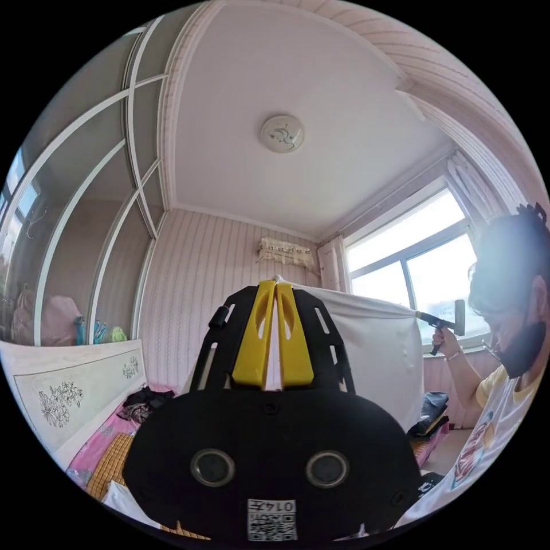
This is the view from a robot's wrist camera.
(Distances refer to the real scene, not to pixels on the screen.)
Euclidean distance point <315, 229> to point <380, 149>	1.89 metres
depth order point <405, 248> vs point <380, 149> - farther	Point <405, 248>
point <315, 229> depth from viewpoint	3.08 metres
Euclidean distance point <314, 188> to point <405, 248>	1.80 metres
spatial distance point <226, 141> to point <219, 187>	0.76 metres
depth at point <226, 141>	1.45 metres
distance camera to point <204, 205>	2.46 metres
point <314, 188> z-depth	2.15 metres
